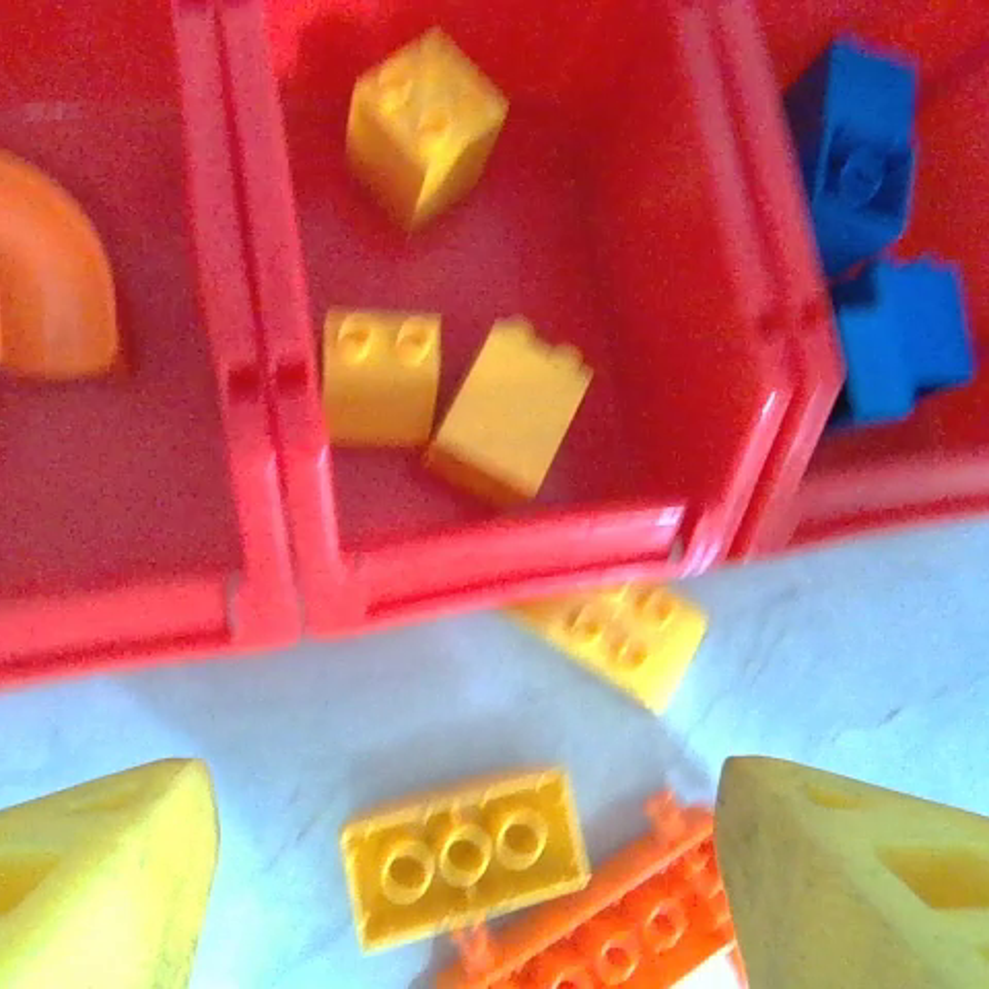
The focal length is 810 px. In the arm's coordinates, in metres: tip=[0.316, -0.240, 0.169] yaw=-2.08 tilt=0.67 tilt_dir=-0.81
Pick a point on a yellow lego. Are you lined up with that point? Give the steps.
Yellow lego: at (444, 860)
Going straight down, the gripper lands at: (343, 709)
Gap right in the image ≈ 0.025 m
Gap up in the image ≈ -0.038 m
Image right, in the arm's axes = (cos(yaw), sin(yaw)) = (cos(-2.08), sin(-2.08)) = (-0.487, -0.873)
Image up, in the arm's axes = (-sin(yaw), cos(yaw)) = (0.873, -0.487)
Move = gap right × image right + gap up × image up = 0.025 × (-0.487, -0.873) + (-0.038) × (0.873, -0.487) = (-0.045, -0.003) m
Goal = tip + move = (0.316, -0.240) + (-0.045, -0.003) = (0.271, -0.243) m
Distance to move = √((-0.045)² + (-0.003)²) = 0.045 m
Lined up (within 0.02 m)? 0.045 ≥ 0.02, so no
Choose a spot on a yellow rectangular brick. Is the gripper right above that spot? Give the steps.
Yellow rectangular brick: at (631, 633)
Going straight down, the gripper lands at: (343, 709)
Gap right in the image ≈ 0.082 m
Gap up in the image ≈ 0.022 m
Image right, in the arm's axes = (cos(yaw), sin(yaw)) = (cos(-2.08), sin(-2.08)) = (-0.487, -0.873)
Image up, in the arm's axes = (-sin(yaw), cos(yaw)) = (0.873, -0.487)
Move = gap right × image right + gap up × image up = 0.082 × (-0.487, -0.873) + 0.022 × (0.873, -0.487) = (-0.021, -0.082) m
Goal = tip + move = (0.316, -0.240) + (-0.021, -0.082) = (0.295, -0.322) m
Distance to move = √((-0.021)² + (-0.082)²) = 0.085 m
Lined up (within 0.02 m)? 0.085 ≥ 0.02, so no
